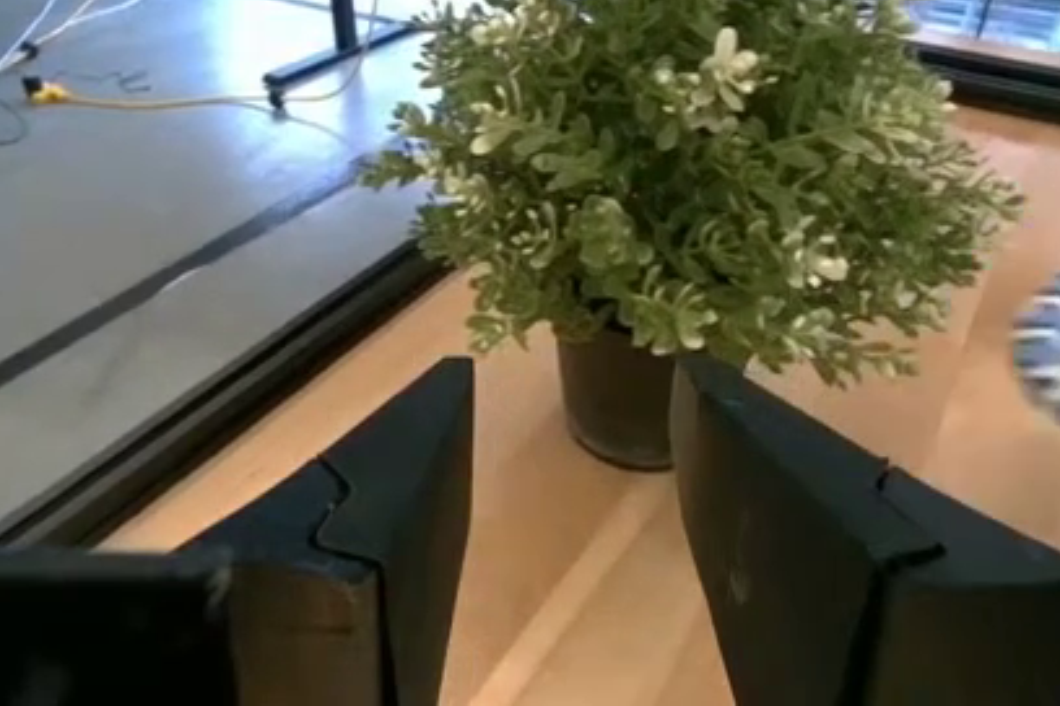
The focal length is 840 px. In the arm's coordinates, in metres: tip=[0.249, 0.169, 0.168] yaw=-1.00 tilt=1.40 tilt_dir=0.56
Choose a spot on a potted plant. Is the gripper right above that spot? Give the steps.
Potted plant: pixel (689, 162)
Going straight down, the gripper lands: below the image
Gap right in the image ≈ 0.042 m
Gap up in the image ≈ 0.126 m
Image right, in the arm's axes = (cos(yaw), sin(yaw)) = (cos(-1.00), sin(-1.00)) = (0.540, -0.841)
Image up, in the arm's axes = (-sin(yaw), cos(yaw)) = (0.841, 0.540)
Move = gap right × image right + gap up × image up = 0.042 × (0.540, -0.841) + 0.126 × (0.841, 0.540) = (0.129, 0.033) m
Target = tip + move = (0.249, 0.169) + (0.129, 0.033) = (0.378, 0.202) m
Distance to move = √(0.129² + 0.033²) = 0.133 m
Lined up (within 0.02 m)? 0.133 ≥ 0.02, so no
